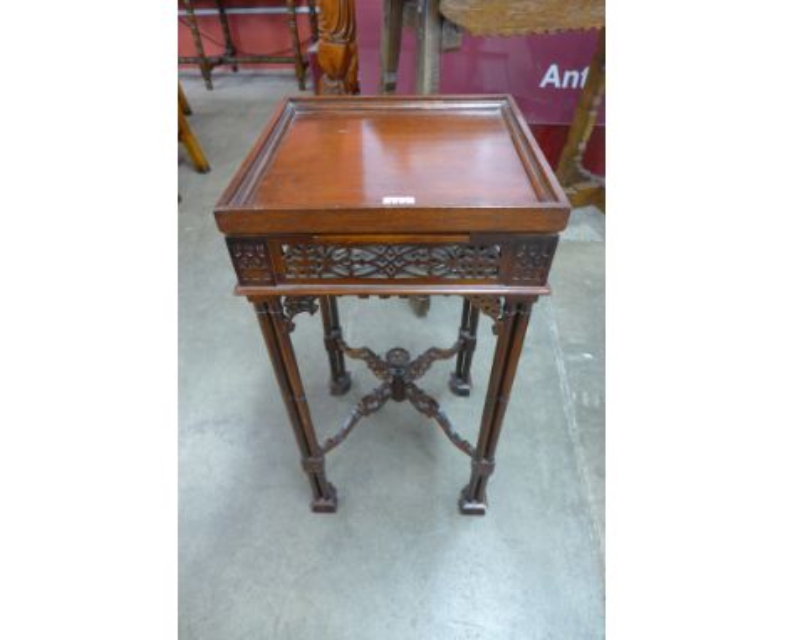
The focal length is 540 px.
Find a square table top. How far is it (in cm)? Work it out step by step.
Pixel: (393, 170)
Edge pixels: (232, 180), (547, 166)
Apparent span = sqrt((547 - 232)^2 + (180 - 166)^2) = 315 px
Actual span ≈ 35.7 cm
Depth = focal length * actual span / apparent span = 540 * 35.7 / 315 = 61.2 cm
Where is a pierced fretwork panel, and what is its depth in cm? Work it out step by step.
Pixel: (391, 262)
Edge pixels: (282, 260), (500, 262)
Apparent span = sqrt((500 - 282)^2 + (262 - 260)^2) = 218 px
Actual span ≈ 23.2 cm
Depth = focal length * actual span / apparent span = 540 * 23.2 / 218 = 57.5 cm
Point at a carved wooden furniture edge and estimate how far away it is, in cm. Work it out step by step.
Pixel: (389, 290)
Edge pixels: (235, 290), (547, 290)
Apparent span = 547 - 235 = 312 px
Actual span ≈ 33.9 cm
Depth = focal length * actual span / apparent span = 540 * 33.9 / 312 = 58.7 cm
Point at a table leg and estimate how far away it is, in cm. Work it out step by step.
Pixel: (495, 402)
Edge pixels: (470, 515), (520, 299)
Apparent span = sqrt((520 - 470)^2 + (515 - 299)^2) = 222 px
Actual span ≈ 28.6 cm
Depth = focal length * actual span / apparent span = 540 * 28.6 / 222 = 69.6 cm
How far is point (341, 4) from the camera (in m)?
0.928
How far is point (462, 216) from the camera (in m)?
0.535
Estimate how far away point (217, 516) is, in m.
0.917
